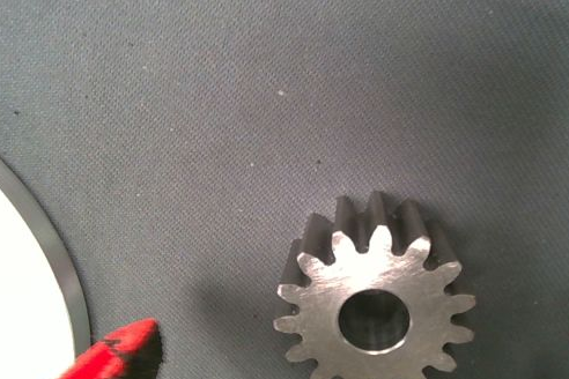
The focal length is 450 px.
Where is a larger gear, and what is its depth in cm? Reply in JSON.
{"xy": [367, 277], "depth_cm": 8.9}
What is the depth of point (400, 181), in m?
0.10
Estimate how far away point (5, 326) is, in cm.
11.3
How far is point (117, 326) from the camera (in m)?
0.12
